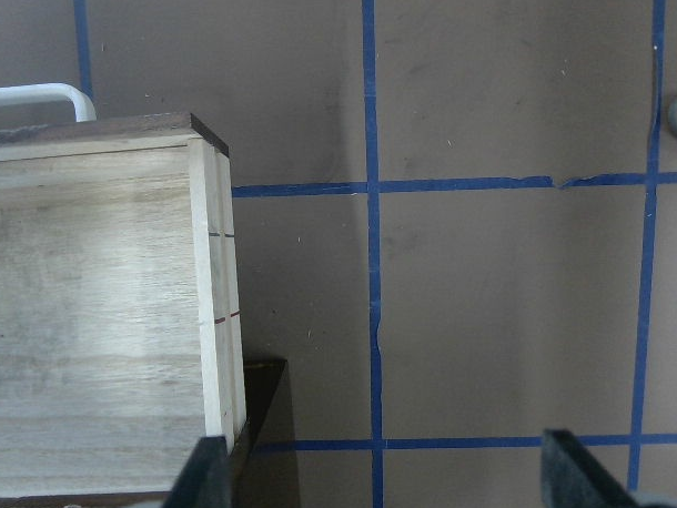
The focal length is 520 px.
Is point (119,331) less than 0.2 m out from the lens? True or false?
False.
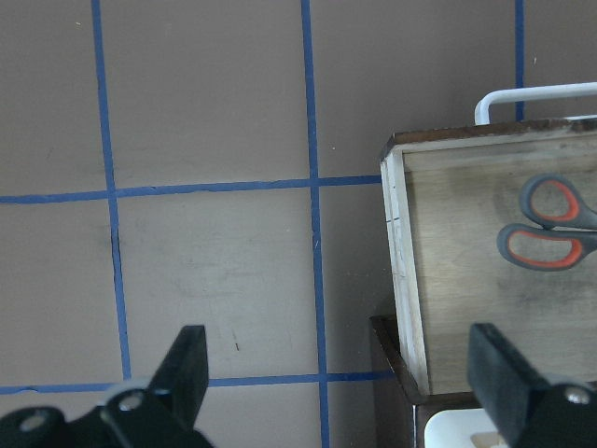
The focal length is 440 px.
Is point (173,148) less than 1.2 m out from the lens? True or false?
True.
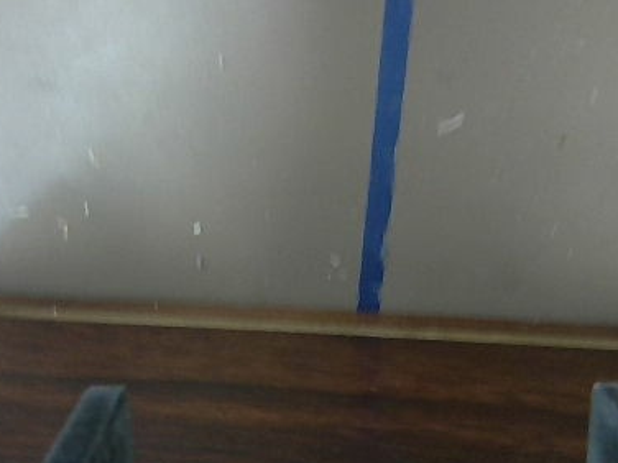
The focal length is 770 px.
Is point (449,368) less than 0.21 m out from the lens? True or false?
False.
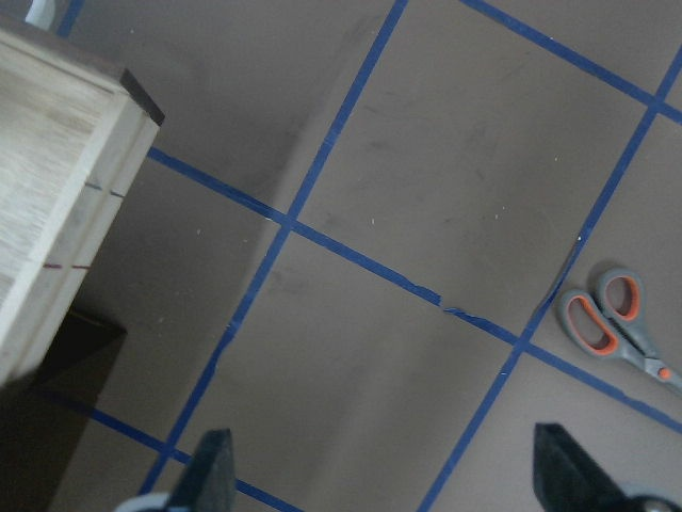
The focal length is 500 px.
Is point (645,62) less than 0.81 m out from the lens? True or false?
True.
